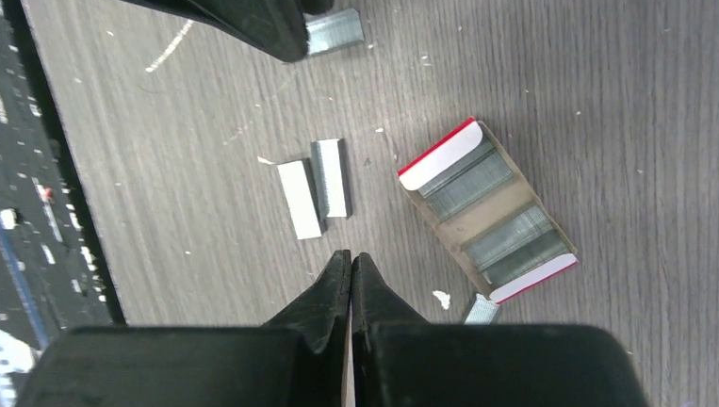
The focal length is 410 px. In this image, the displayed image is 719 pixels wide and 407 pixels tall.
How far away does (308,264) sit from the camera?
0.203 meters

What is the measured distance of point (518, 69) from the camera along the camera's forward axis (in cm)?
15.7

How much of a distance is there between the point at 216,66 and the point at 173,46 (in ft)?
0.078

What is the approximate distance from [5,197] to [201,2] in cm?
22.0

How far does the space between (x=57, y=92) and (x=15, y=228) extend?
0.095 meters

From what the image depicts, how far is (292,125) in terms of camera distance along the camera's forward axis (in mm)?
186

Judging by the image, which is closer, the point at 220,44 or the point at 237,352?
the point at 237,352

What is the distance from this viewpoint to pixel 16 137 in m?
0.229

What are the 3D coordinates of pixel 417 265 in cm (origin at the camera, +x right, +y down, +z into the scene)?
(2.7, 2.9, 18.9)

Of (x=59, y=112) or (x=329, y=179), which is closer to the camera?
(x=329, y=179)

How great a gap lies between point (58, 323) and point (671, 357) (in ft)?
1.113

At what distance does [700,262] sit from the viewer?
159 mm

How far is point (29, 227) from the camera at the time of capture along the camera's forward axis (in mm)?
244

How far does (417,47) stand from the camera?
0.164 meters

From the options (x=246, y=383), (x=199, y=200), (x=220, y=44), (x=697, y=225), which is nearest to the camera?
(x=246, y=383)

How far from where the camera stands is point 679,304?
0.164 meters

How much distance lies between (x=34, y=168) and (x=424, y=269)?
8.93 inches

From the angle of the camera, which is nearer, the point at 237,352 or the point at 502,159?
the point at 237,352

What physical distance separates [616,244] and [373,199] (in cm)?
10.2

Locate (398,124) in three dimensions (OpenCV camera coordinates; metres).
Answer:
(0.017, -0.033, 0.174)

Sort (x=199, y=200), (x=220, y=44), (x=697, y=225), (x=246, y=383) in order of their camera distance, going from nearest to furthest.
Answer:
(x=246, y=383) < (x=697, y=225) < (x=220, y=44) < (x=199, y=200)

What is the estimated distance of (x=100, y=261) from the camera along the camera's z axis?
0.788ft

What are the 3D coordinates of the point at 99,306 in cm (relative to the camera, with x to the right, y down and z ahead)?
(-16.0, 6.4, 24.7)
